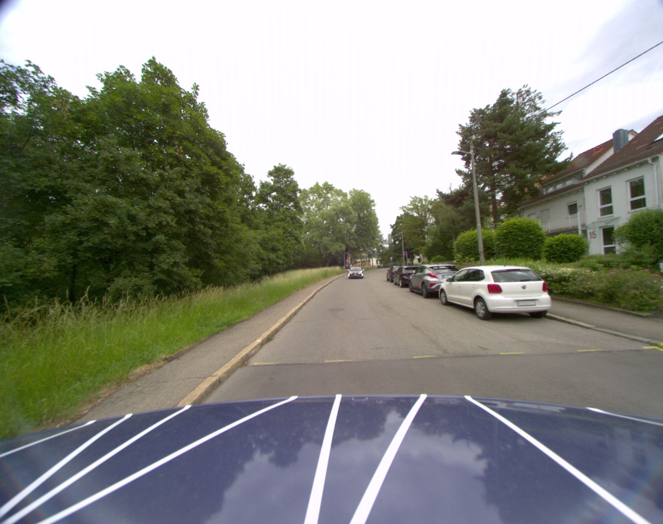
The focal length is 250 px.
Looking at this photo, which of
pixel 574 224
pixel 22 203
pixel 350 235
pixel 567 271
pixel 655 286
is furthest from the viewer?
pixel 350 235

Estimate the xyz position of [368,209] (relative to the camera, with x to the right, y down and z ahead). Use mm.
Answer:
(7900, -10814, 52661)

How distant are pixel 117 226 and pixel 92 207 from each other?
671 millimetres

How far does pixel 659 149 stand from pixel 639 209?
23.0ft

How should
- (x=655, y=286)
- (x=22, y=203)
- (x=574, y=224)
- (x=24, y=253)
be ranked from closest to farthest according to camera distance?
(x=655, y=286)
(x=24, y=253)
(x=22, y=203)
(x=574, y=224)

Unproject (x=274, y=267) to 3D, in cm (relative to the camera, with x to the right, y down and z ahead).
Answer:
(-675, 70, 3008)

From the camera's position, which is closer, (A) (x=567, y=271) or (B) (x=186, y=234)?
(A) (x=567, y=271)

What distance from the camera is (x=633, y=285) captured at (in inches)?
224

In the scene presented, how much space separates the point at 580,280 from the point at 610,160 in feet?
56.5

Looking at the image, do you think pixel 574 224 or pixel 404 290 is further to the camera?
pixel 574 224

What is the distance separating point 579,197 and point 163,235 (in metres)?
27.4

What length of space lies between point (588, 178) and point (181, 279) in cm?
2701

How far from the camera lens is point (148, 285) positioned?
8238 millimetres

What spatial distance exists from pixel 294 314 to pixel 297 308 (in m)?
1.19

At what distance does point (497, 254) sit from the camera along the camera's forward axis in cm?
622

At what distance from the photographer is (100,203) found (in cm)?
681

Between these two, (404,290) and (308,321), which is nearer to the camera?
(308,321)

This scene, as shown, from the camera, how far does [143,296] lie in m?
7.91

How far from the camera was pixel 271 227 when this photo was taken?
25008 mm

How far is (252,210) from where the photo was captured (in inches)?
981

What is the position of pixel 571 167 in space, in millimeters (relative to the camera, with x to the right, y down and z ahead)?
(20610, -8016, 21056)

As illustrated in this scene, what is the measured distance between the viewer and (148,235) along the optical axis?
320 inches

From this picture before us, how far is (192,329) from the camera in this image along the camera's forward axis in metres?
6.96
